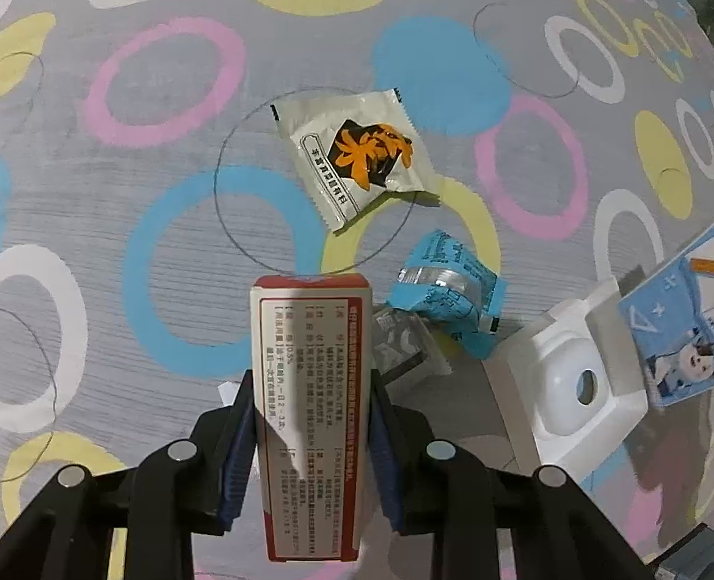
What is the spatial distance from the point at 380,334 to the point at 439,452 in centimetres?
9.1

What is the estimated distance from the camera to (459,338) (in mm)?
177

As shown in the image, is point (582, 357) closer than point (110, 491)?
No

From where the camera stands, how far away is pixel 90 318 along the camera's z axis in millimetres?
154

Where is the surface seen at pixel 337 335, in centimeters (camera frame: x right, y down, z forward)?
(-0.5, 1.2, 9.9)

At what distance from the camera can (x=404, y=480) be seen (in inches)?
2.91

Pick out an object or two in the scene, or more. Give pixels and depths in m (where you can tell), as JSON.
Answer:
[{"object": "clear grey wrapper", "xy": [404, 346]}, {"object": "crumpled blue wrapper", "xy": [449, 291], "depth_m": 0.166}, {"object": "white foam tray", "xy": [578, 383], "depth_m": 0.184}]

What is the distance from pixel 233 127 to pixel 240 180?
3.2 centimetres

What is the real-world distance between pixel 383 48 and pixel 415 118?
2.22 inches

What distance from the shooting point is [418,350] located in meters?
0.173

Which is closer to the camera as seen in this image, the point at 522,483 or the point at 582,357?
the point at 522,483

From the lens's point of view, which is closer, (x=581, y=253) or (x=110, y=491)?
(x=110, y=491)

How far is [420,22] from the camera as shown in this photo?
215mm

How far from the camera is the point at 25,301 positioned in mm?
145

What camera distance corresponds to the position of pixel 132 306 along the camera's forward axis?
159 mm

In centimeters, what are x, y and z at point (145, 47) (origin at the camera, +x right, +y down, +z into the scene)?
(-12.9, -15.7, 17.4)

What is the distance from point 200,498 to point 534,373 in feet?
0.629

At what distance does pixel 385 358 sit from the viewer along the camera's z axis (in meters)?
0.169
